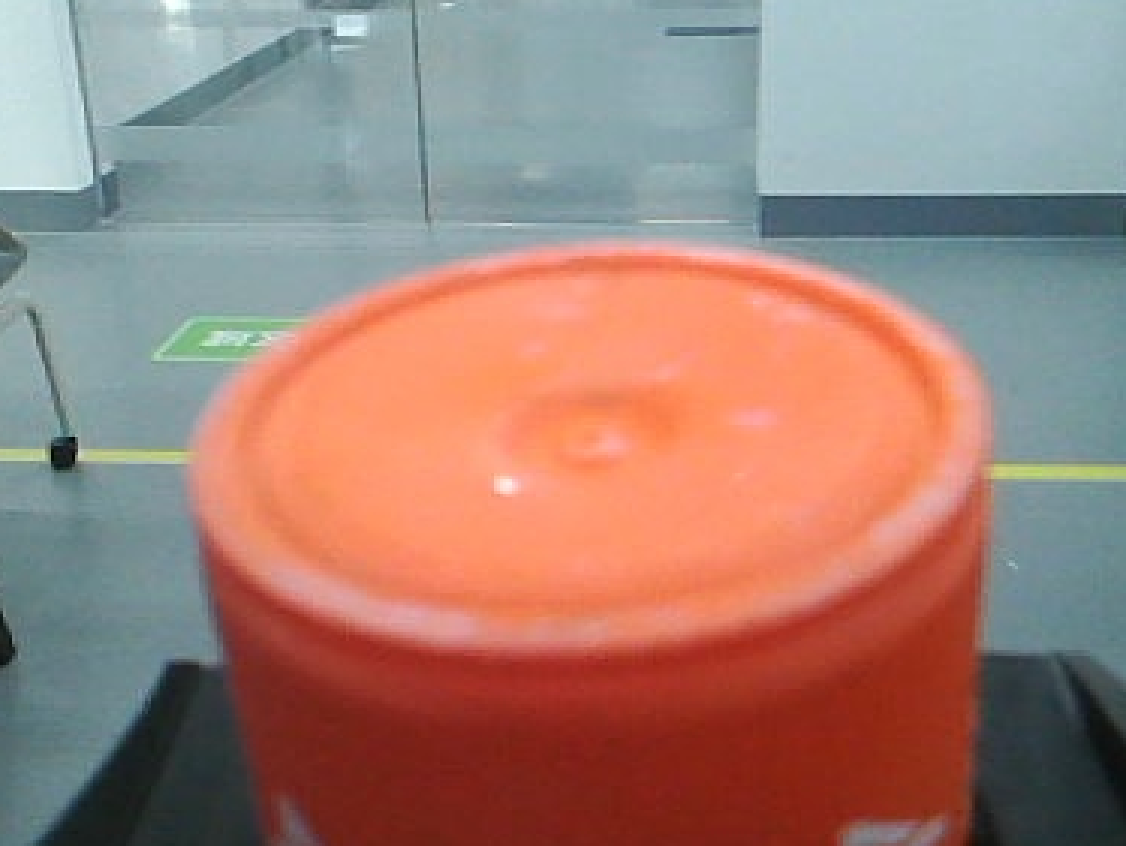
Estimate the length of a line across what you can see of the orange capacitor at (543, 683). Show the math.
Actual size: about 3.9 cm
Opposite edges: (233, 683), (976, 683)
Apparent size = 976 - 233 = 743 px
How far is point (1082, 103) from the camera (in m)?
3.76
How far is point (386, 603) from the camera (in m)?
0.07
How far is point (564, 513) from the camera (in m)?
0.08
